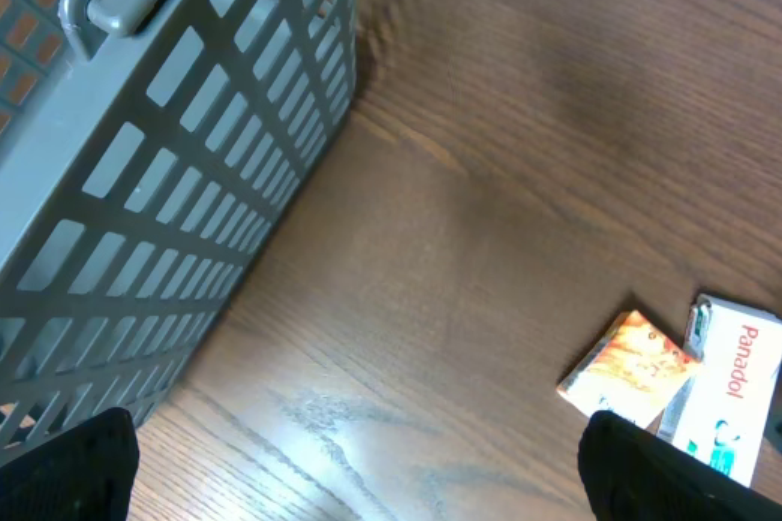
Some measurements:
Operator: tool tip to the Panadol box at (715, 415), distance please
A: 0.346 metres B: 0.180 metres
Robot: A
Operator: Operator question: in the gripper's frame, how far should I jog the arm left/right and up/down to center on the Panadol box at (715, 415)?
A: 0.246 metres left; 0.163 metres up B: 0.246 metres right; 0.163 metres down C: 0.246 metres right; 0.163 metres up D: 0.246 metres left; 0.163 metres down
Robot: B
